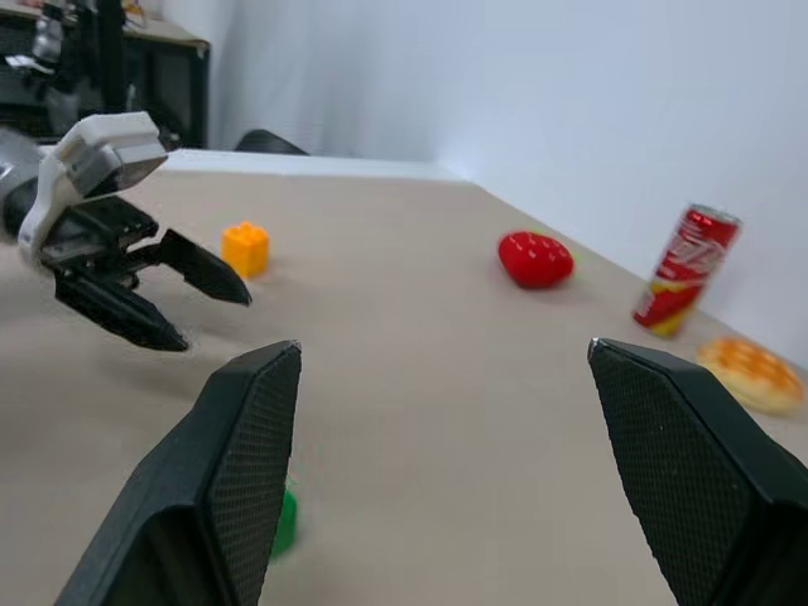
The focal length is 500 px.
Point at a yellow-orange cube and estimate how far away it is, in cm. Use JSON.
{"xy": [244, 246], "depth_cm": 44.1}
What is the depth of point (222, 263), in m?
0.349
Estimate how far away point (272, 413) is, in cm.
8.2
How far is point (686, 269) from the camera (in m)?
0.528
